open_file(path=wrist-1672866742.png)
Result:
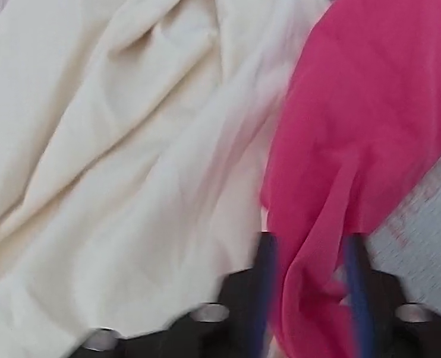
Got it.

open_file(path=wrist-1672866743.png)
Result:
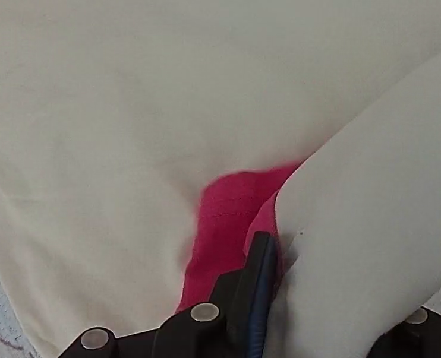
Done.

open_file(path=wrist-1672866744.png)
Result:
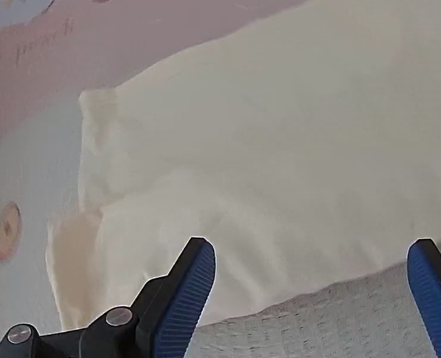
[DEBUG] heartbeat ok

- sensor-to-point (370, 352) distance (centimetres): 14.7
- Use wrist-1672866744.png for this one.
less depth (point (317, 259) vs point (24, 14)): point (317, 259)
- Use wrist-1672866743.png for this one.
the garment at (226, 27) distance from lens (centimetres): 18.3
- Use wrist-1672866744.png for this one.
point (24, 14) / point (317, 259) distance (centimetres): 43.5
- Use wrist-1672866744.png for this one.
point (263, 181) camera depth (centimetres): 19.8
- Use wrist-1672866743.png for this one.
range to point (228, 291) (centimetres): 9.1
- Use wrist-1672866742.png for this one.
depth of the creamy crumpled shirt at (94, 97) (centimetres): 18.8
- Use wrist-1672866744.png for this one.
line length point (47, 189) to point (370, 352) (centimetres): 28.2
